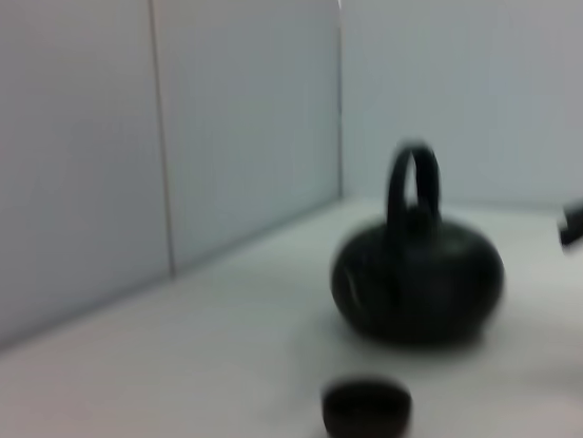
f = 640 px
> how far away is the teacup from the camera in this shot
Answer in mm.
385
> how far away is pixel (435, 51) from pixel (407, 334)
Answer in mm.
551
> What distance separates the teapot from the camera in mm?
459
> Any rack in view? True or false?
false
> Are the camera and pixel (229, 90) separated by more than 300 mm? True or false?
true
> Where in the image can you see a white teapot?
no white teapot visible
